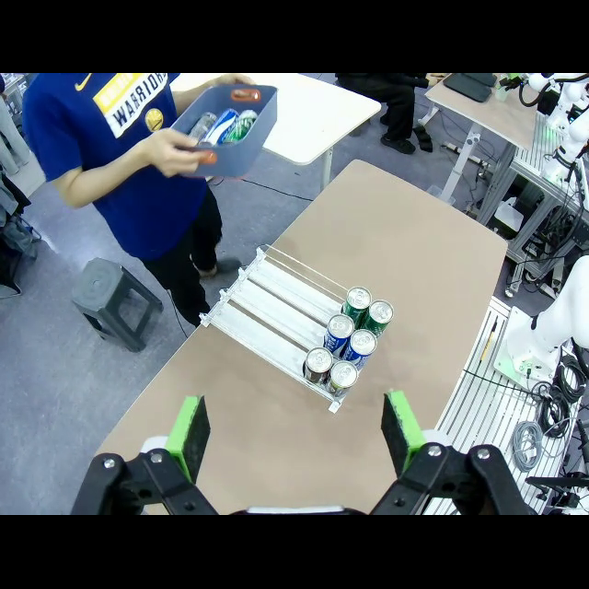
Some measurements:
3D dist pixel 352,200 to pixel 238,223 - 1.16 meters
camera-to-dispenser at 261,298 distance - 0.81 meters
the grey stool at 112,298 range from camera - 1.36 meters
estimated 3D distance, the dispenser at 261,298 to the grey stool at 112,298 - 0.94 meters
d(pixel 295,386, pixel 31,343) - 2.00 meters
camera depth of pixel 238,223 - 1.97 meters
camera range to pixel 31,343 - 1.67 meters
